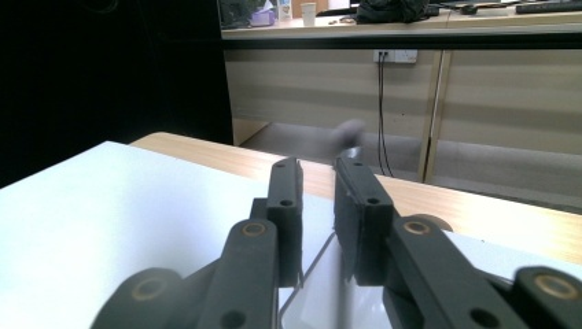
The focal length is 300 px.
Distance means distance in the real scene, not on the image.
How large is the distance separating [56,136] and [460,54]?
1568 millimetres

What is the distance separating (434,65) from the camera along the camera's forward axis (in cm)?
119.2

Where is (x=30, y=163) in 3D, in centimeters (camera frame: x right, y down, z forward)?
(-92.2, -0.1, 105.2)

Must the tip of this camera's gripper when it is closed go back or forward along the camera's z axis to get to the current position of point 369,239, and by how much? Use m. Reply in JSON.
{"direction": "back", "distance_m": 0.034}

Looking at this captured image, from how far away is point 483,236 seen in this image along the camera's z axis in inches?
11.33

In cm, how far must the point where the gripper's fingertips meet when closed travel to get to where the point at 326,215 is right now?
20.6

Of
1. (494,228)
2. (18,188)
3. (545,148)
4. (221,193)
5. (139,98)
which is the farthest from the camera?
(139,98)

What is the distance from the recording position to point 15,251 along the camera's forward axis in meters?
0.308

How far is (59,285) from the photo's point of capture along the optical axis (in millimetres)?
264

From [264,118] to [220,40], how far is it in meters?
0.600

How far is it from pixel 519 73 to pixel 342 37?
707 mm

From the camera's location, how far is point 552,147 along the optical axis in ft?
3.837

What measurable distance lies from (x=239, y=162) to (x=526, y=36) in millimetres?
796

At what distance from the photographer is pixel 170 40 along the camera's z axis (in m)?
1.330

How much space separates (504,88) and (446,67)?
22.7 cm

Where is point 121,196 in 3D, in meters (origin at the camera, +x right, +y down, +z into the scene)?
(-0.216, 0.042, 0.380)

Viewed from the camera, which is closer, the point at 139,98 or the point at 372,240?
the point at 372,240

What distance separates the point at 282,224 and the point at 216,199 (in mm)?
289

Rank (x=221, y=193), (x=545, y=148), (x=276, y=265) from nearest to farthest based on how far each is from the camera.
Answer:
(x=276, y=265)
(x=221, y=193)
(x=545, y=148)

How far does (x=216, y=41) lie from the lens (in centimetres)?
117.9

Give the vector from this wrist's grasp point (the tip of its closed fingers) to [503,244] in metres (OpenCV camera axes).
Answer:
(0.189, 0.069, 0.163)

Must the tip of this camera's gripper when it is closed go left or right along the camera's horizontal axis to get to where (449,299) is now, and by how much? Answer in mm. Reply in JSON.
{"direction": "right", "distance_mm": 18}

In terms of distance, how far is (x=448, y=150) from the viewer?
163.0cm

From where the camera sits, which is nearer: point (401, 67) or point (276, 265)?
point (276, 265)

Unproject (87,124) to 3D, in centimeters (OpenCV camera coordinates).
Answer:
(-82.1, -16.2, 119.7)

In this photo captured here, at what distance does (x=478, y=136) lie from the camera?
1274 mm

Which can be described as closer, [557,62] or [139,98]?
[557,62]
